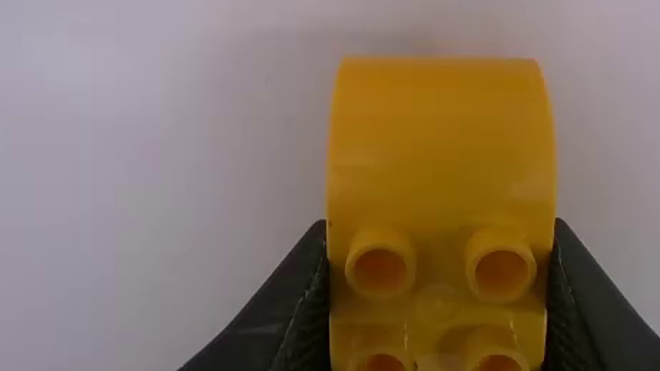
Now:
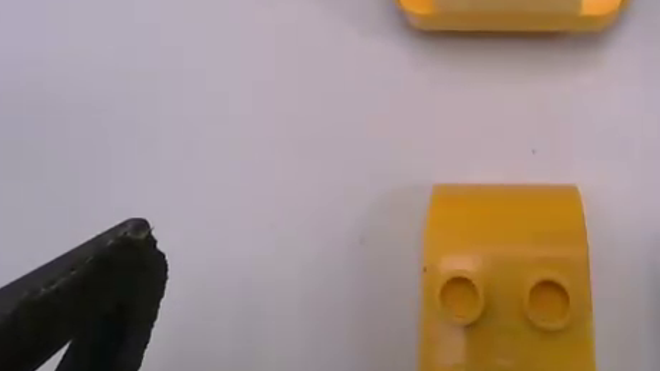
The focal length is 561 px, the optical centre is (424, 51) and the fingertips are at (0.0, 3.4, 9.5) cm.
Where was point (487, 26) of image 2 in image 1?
out of view
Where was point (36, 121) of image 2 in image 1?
out of view
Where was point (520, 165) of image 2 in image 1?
[460, 9]
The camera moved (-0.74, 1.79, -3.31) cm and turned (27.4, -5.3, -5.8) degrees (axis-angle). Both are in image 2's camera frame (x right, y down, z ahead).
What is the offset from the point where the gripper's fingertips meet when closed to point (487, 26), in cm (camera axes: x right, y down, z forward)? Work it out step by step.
Same point in image 1: out of view, so can't triangulate
Depth ≈ 13.5 cm
Right of the camera = (x - centre x) * depth / focal length = (487 - 424) * 13.5 / 561 = 1.5 cm
Down from the camera = (y - centre y) * depth / focal length = (26 - 51) * 13.5 / 561 = -0.6 cm
Offset = (right, down, depth) - fingertips = (1.5, -0.6, 13.5) - (0.0, 3.4, 9.5) = (1.5, -4.0, 4.0) cm
Between the fingers? no
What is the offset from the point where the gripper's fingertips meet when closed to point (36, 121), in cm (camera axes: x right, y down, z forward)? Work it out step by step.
Same point in image 1: out of view, so can't triangulate
Depth ≈ 15.8 cm
Right of the camera ≈ -11.1 cm
Down from the camera ≈ 2.0 cm
Offset = (right, down, depth) - fingertips = (-11.1, 2.0, 15.8) - (0.0, 3.4, 9.5) = (-11.1, -1.4, 6.3) cm
Between the fingers? no
